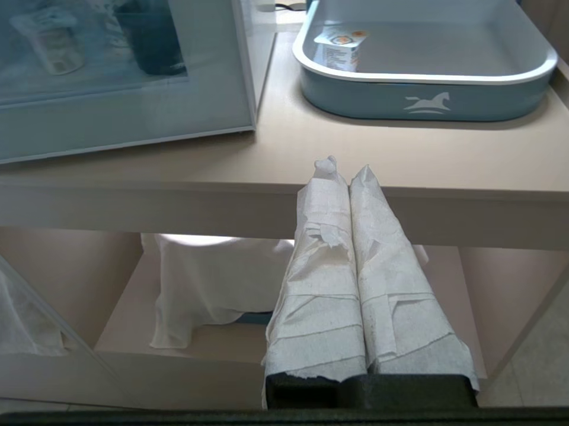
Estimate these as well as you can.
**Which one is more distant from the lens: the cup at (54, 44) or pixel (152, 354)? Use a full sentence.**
Looking at the cup at (54, 44) and pixel (152, 354), the one further back is pixel (152, 354).

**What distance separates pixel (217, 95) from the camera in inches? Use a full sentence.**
From where the picture was taken, pixel (217, 95) is about 17 inches away.

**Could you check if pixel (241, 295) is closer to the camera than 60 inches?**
Yes.

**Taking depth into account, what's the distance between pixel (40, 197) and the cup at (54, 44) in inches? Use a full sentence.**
The estimated distance from the cup at (54, 44) to pixel (40, 197) is 7 inches.

